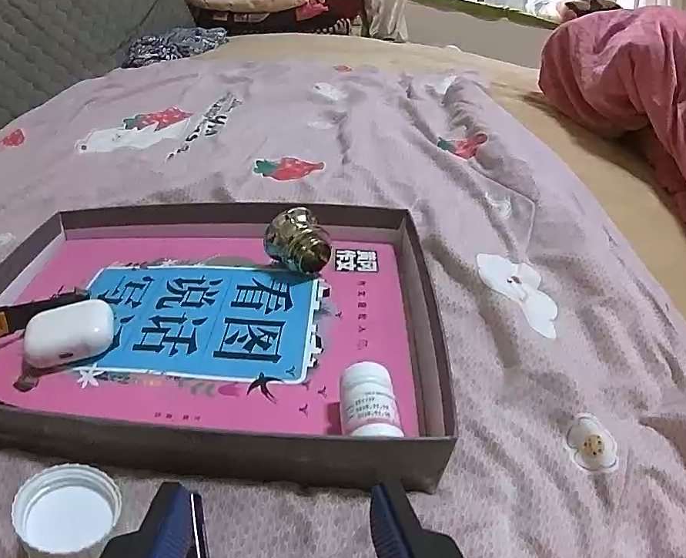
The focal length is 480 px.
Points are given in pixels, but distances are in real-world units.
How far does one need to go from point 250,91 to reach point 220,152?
270 millimetres

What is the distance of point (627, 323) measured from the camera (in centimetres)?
31.0

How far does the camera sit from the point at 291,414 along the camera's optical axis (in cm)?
22.5

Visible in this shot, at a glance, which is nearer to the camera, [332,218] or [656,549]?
[656,549]

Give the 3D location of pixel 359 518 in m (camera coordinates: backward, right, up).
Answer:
(-0.181, 0.009, -0.099)

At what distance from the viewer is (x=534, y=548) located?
174 millimetres

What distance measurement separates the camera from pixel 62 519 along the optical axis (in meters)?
0.156

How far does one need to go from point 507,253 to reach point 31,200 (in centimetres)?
48.6

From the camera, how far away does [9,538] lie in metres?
0.156

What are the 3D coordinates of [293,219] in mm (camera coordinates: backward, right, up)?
(-327, -33, 42)

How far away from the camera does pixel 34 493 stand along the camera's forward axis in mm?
158

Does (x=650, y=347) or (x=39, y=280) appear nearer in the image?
(x=650, y=347)

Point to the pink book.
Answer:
(212,325)

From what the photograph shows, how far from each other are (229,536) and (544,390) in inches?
7.51

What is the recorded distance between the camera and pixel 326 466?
0.187 m

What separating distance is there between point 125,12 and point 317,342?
140.3cm

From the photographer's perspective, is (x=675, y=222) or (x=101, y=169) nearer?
(x=101, y=169)

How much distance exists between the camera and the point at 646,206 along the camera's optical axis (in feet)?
1.888
